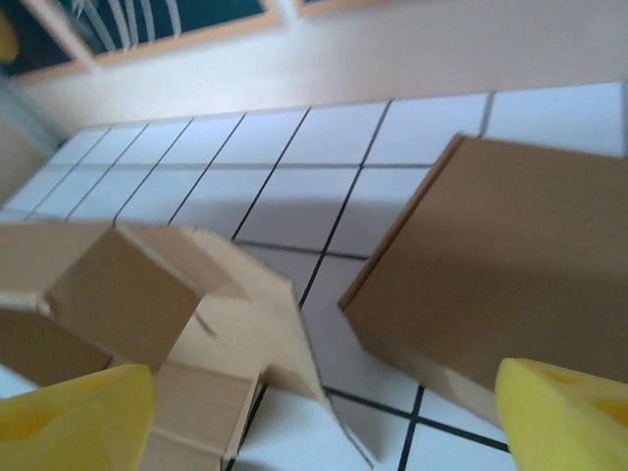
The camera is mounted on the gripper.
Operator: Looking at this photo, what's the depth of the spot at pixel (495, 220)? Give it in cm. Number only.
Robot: 22
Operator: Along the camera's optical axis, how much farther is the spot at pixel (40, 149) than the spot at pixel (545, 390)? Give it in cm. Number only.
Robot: 67
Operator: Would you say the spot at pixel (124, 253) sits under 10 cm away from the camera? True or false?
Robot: False.
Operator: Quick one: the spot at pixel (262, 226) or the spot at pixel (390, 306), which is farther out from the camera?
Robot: spot at pixel (262, 226)
